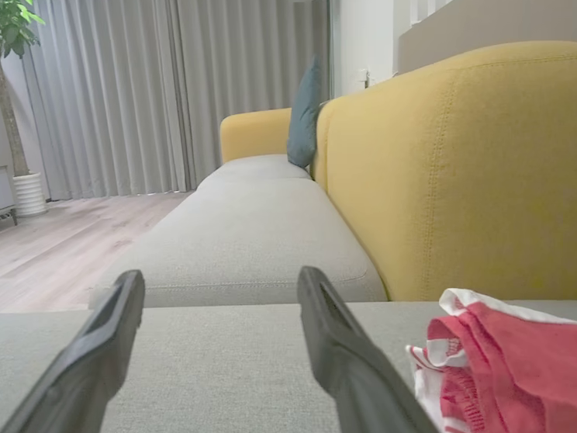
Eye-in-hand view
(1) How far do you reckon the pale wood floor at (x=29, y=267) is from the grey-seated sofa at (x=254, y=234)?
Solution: 159.5 centimeters
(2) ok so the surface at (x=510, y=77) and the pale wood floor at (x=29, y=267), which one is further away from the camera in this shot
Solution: the pale wood floor at (x=29, y=267)
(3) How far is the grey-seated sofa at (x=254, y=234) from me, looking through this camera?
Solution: 83.6 centimeters
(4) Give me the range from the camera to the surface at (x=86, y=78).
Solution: 362.1 centimeters
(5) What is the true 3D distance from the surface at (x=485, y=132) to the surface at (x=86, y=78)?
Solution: 400.1 centimeters
